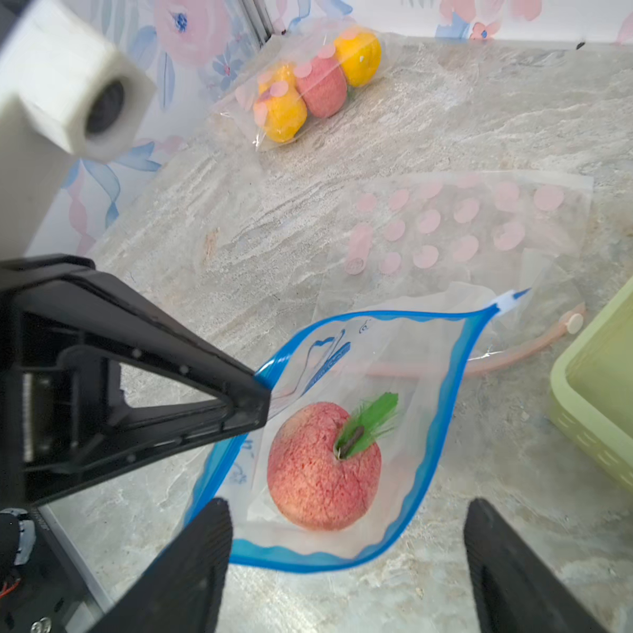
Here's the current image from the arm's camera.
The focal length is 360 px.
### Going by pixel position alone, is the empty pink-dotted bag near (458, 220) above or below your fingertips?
above

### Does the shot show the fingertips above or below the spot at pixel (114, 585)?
above

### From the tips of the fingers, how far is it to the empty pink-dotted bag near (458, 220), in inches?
12.5 in

